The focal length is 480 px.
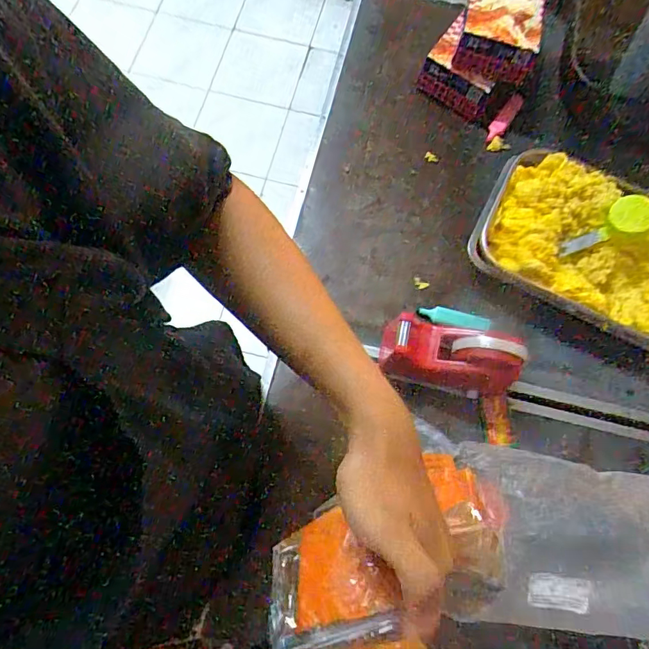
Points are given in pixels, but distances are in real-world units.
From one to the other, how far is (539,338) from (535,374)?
4.9 cm

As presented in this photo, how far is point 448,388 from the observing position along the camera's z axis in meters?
0.611

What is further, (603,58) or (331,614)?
(603,58)

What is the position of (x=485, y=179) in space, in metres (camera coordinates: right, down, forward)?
(0.246, -0.220, 0.730)

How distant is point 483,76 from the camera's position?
0.736 m

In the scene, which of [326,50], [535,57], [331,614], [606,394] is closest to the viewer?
[331,614]

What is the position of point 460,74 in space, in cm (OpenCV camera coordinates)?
(21.0, -38.8, 74.3)

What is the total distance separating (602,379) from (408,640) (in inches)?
19.28

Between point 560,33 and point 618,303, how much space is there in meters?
0.388

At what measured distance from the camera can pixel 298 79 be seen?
1820mm

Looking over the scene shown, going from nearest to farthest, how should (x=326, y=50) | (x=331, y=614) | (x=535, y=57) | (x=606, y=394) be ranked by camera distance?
(x=331, y=614)
(x=606, y=394)
(x=535, y=57)
(x=326, y=50)

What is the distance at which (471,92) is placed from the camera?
0.749 metres

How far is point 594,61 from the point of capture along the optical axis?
67.9cm

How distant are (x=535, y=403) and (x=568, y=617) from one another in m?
0.241

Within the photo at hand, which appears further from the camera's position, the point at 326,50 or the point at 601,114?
the point at 326,50

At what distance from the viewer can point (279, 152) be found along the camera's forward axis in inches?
73.55

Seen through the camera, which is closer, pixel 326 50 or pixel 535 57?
pixel 535 57

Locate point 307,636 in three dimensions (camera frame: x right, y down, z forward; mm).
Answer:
(-10, 186, 286)

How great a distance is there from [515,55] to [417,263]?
0.349 metres

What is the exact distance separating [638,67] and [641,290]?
301mm

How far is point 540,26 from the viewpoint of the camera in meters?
0.694

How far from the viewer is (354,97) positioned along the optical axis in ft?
2.577

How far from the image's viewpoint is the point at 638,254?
2.116 ft
